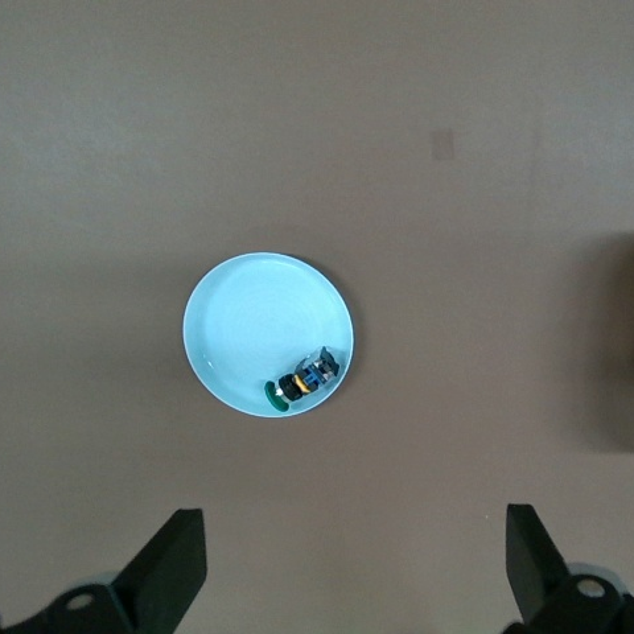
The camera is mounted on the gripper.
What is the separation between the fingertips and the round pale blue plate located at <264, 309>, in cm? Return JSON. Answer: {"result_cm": 43}
